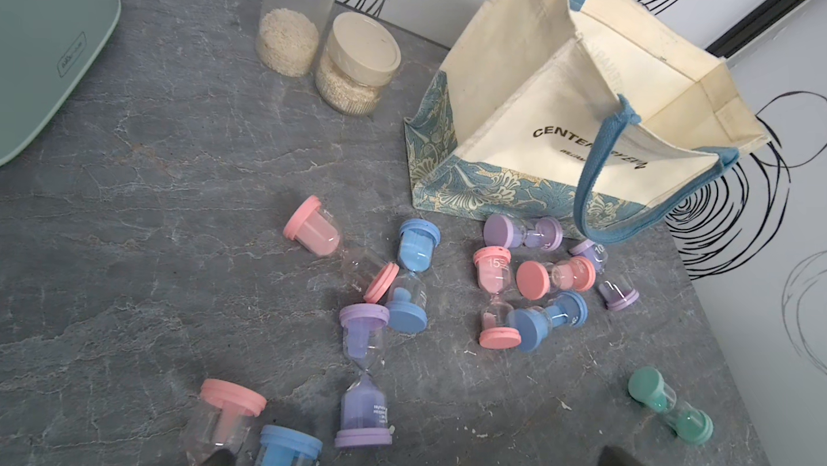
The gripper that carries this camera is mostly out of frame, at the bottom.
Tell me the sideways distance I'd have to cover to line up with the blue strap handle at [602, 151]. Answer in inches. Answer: 6.4in to the right or so.
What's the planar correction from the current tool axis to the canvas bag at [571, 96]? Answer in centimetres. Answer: Move the gripper 13.5cm to the right and 4.1cm up.
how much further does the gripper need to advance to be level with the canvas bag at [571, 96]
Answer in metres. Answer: 0.288m in the pointing direction.
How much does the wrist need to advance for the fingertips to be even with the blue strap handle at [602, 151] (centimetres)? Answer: It's 27.1cm.
